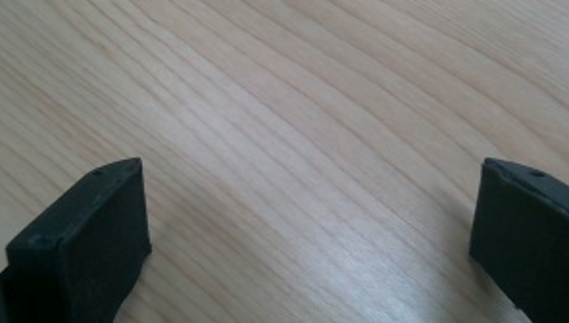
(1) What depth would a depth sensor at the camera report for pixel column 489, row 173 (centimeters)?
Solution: 8.4
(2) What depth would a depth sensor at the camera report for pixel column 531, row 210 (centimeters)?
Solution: 7.3
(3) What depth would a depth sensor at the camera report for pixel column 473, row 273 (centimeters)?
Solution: 10.2
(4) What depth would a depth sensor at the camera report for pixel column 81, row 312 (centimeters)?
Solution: 6.4
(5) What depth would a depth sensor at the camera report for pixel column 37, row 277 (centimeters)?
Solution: 5.9
